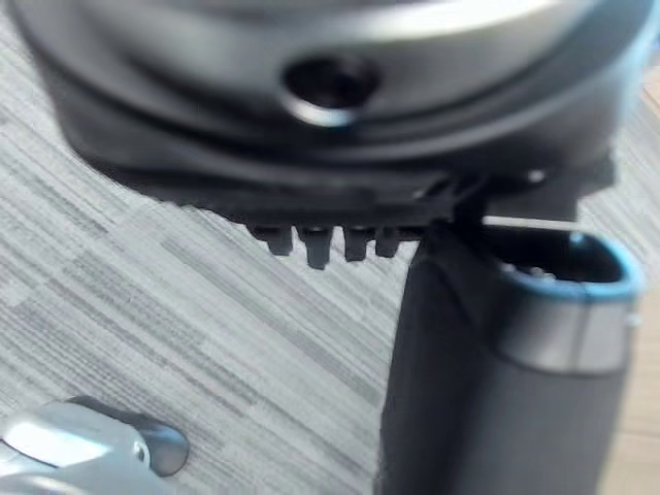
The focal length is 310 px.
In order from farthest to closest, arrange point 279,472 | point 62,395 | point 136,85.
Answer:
point 279,472
point 62,395
point 136,85

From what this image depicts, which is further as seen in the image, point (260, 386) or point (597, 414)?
point (260, 386)

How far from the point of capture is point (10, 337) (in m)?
0.425

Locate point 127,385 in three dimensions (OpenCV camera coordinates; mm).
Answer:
(-331, 175, 471)

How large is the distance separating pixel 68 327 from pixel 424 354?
584 mm

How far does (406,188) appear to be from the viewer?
0.176 feet

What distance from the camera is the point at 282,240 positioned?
116 millimetres

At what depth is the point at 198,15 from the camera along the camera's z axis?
4.6cm

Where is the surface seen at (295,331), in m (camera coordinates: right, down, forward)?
(-0.094, 0.119, 0.588)

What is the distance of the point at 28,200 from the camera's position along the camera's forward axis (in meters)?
0.466

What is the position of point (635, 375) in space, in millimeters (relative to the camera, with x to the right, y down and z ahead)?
(691, 249, 727)

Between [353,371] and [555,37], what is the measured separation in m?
0.620

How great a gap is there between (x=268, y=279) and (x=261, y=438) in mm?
273

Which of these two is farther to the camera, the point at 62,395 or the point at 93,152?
the point at 62,395

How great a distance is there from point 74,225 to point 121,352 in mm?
214

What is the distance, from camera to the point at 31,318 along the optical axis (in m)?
0.440

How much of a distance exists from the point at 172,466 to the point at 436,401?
55.2 cm

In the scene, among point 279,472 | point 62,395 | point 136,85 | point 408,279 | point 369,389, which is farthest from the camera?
point 369,389

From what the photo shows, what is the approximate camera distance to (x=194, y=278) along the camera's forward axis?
538 millimetres

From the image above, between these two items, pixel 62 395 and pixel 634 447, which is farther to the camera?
pixel 634 447

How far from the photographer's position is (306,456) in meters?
0.543

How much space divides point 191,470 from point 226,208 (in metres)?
0.564

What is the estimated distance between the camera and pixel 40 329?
443 millimetres
